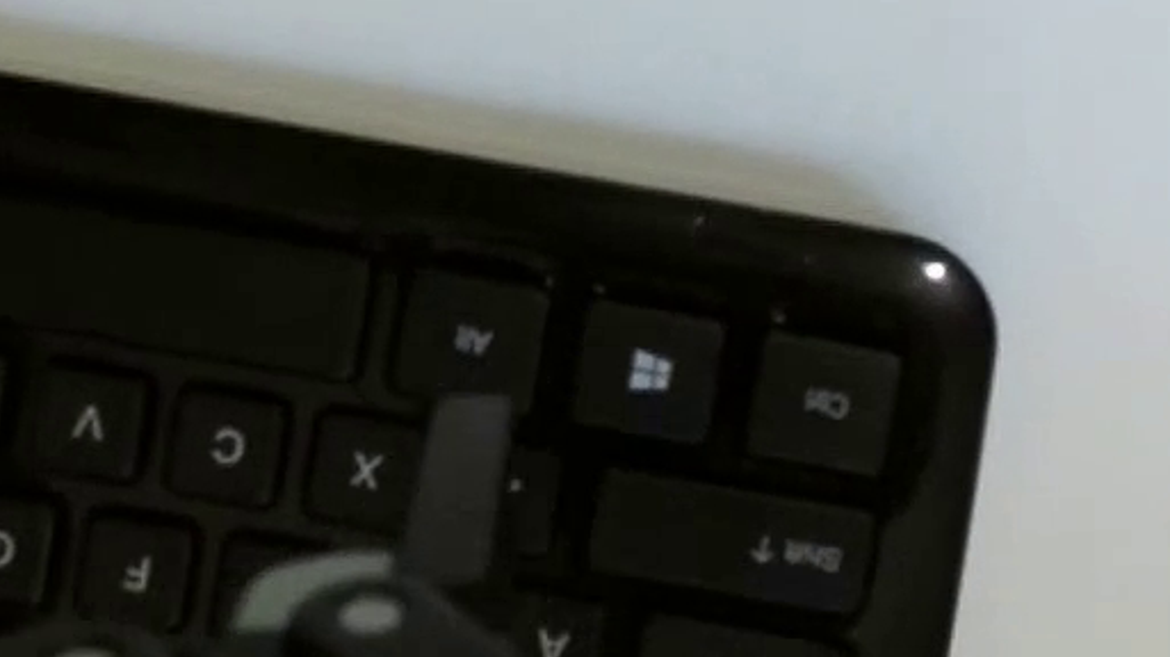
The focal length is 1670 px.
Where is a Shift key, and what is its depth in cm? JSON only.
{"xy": [733, 539], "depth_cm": 22.7}
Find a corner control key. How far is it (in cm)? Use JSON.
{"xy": [824, 404], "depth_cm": 22.6}
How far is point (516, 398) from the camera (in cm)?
22.3
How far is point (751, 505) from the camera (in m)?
0.227
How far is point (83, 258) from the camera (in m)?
0.225
